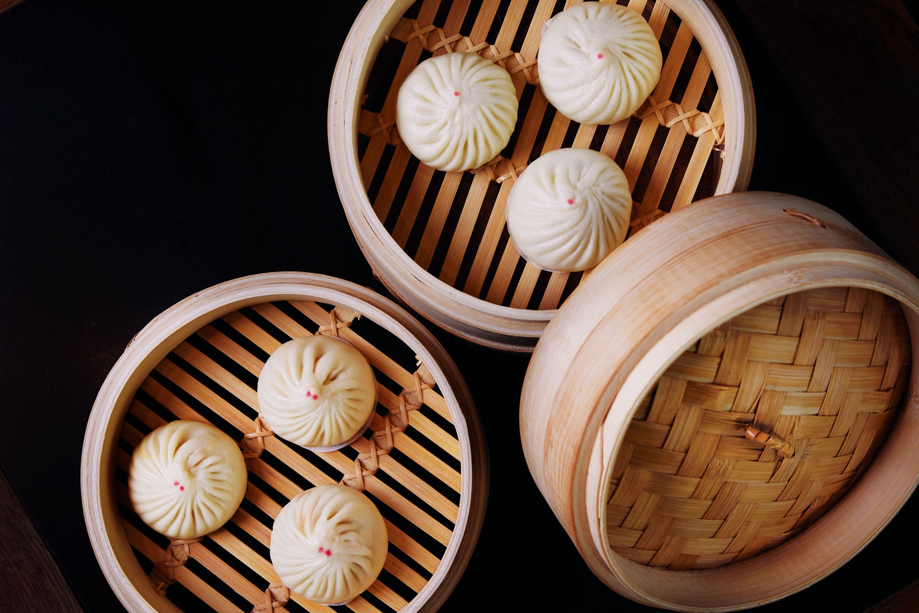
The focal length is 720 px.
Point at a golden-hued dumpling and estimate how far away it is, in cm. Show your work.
Location: (569, 210)
Edges: (521, 254), (617, 165)
Size in the image = sqrt((617 - 521)^2 + (254 - 165)^2) = 131 px
True size: about 5.9 cm
Distance = focal length * true size / size in the image = 720 * 5.9 / 131 = 32.4 cm
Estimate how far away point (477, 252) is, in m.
0.357
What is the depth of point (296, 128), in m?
0.423
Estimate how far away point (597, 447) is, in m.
0.249
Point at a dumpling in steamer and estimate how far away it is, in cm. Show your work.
Location: (456, 111)
Edges: (401, 137), (513, 85)
Size in the image = sqrt((513 - 401)^2 + (137 - 85)^2) = 123 px
True size: about 5.7 cm
Distance = focal length * true size / size in the image = 720 * 5.7 / 123 = 33.4 cm
